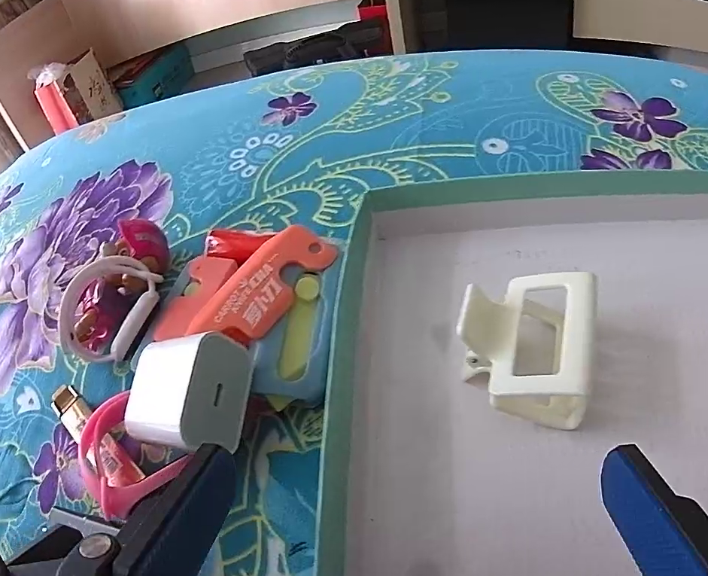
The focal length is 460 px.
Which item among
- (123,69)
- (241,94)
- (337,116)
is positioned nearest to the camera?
(337,116)

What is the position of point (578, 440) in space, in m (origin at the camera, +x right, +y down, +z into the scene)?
(0.079, 0.054, 0.144)

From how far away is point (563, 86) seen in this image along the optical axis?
0.279m

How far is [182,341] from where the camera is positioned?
0.160m

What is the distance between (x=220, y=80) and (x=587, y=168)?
1575 millimetres

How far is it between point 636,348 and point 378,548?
12.6cm

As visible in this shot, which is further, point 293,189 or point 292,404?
point 293,189

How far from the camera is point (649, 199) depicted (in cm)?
19.0

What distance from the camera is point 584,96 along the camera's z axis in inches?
10.58

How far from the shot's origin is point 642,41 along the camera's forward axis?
0.961m

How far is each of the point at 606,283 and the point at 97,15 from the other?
1.793m

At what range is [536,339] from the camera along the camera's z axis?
149 mm

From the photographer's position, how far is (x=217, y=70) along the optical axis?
62.44 inches

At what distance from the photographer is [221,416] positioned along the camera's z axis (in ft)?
0.502

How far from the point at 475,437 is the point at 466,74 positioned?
265 millimetres

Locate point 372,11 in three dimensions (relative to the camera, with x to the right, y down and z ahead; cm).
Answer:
(3.1, -84.5, 123.0)

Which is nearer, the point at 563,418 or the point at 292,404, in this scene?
the point at 563,418
